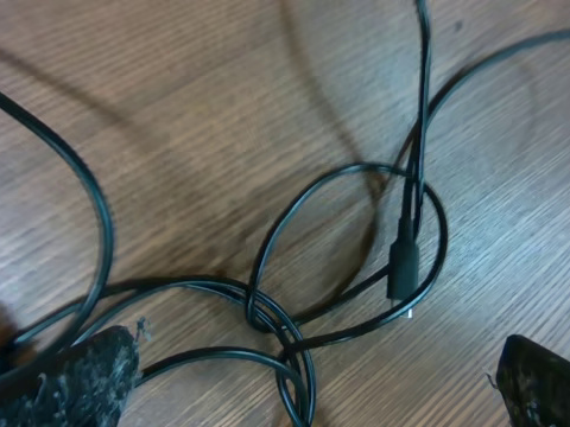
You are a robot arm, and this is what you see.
sensor-to-spot at [388, 408] distance	0.18 metres
proximity winner the spot at [514, 37] vs the spot at [261, 256]	The spot at [261, 256]
the spot at [348, 405] depth value	0.17 metres
the spot at [485, 151]/the spot at [295, 284] farther from lens	The spot at [485, 151]
lens-to-spot at [230, 202] distance	0.15 metres
d(the spot at [388, 408], the spot at [514, 37])	0.20 metres
3D distance between the spot at [348, 405] and the spot at [230, 202]	0.11 metres
